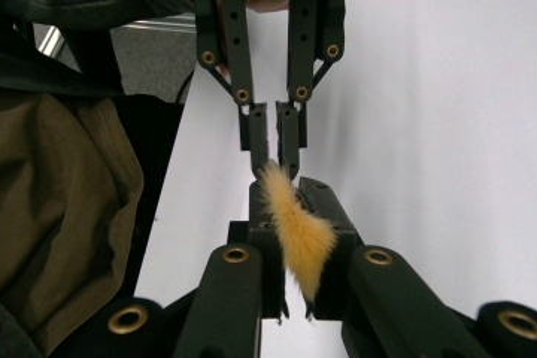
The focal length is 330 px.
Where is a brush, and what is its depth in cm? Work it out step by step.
Location: (306, 234)
Opposite edges: (280, 237), (326, 222)
Size in pixels = sqrt((326 - 280)^2 + (237 - 222)^2) = 48 px
Physical size: about 1.2 cm
Distance from the camera = focal length * physical size / size in pixels = 330 * 1.2 / 48 = 8.2 cm
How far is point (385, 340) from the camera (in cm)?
5.4
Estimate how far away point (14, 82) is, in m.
0.327
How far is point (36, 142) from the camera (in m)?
0.332
